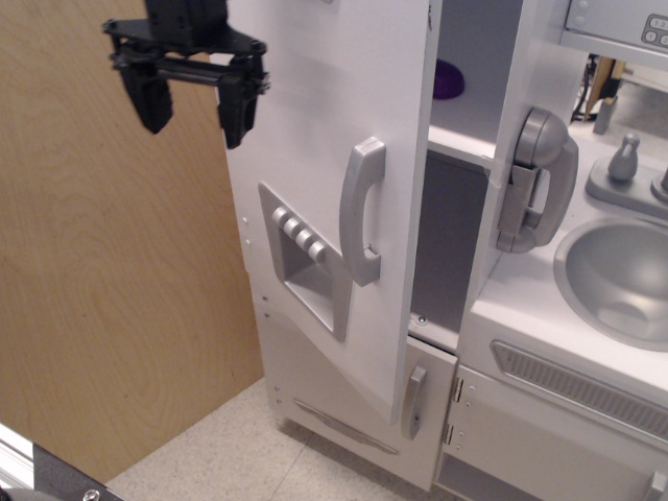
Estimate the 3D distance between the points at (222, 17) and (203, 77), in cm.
3.9
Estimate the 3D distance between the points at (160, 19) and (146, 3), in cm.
1.0
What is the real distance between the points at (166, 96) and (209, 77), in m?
0.054
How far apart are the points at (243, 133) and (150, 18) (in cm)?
8.8
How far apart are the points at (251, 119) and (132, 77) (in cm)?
7.5
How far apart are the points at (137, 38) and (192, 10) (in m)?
0.044
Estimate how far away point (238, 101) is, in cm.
37.0
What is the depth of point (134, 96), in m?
0.393
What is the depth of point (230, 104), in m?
0.373
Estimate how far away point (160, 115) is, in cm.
41.4
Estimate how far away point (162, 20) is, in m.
0.350
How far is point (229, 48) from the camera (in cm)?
35.7
